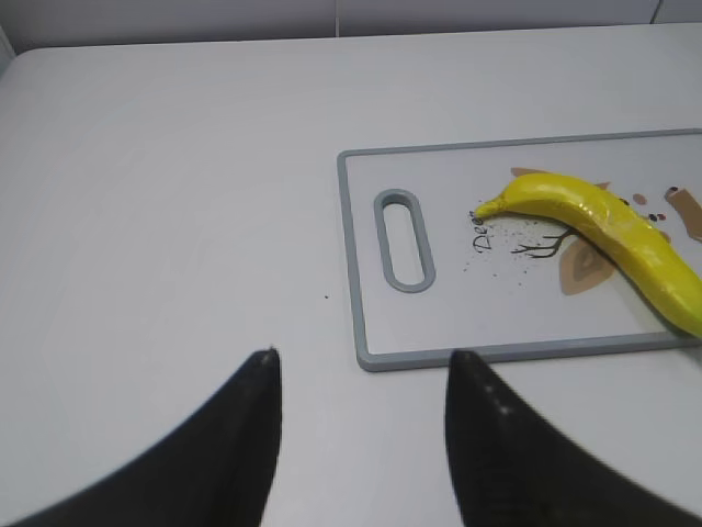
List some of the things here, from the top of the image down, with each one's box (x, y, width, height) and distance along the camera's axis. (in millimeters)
- white cutting board: [339, 131, 363, 240]; 406 mm
- yellow banana: [475, 173, 227, 164]; 397 mm

